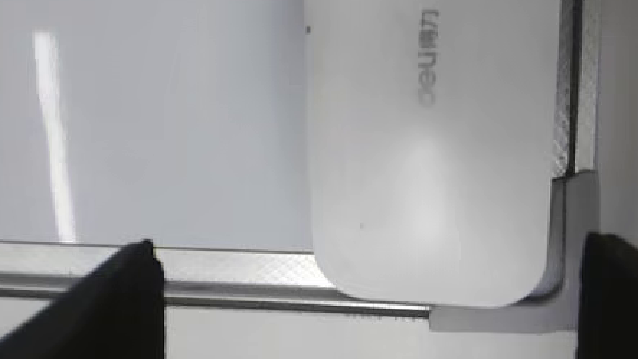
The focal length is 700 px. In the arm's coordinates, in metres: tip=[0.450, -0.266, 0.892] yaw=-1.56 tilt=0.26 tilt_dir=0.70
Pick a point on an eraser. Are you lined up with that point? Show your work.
Eraser: at (429, 62)
Where the gripper would land: (404, 178)
Gap right in the picture ≈ 0.005 m
Gap up in the picture ≈ 0.030 m
Picture right, in the arm's axes = (cos(yaw), sin(yaw)) = (cos(-1.56), sin(-1.56)) = (0.011, -1.000)
Picture up, in the arm's axes = (-sin(yaw), cos(yaw)) = (1.000, 0.011)
Move = gap right × picture right + gap up × picture up = 0.005 × (0.011, -1.000) + 0.030 × (1.000, 0.011) = (0.030, -0.005) m
New position = tip + move = (0.450, -0.266) + (0.030, -0.005) = (0.480, -0.271) m
Distance to move = √(0.030² + (-0.005)²) = 0.030 m
Lined up (within 0.02 m)? 0.030 ≥ 0.02, so no
